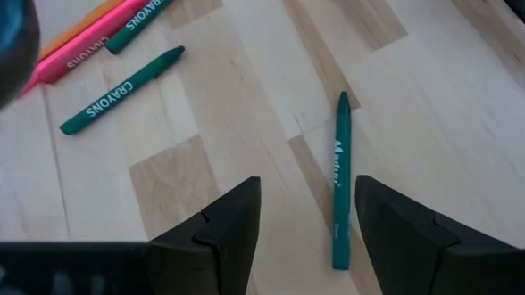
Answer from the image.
### If the camera pans right, does the pink pencil near (76, 52) leave the frame later or earlier than whatever is at the centre right now?
earlier

### If the camera photo were rotated 360 degrees, which side of the green crayon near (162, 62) would the short green pencil near (341, 165) appear on: left or right?
right

### Would the left-right distance between the green crayon and the pink pencil near (76, 52) start shrinking if the green crayon rolled toward the right of the picture?
no

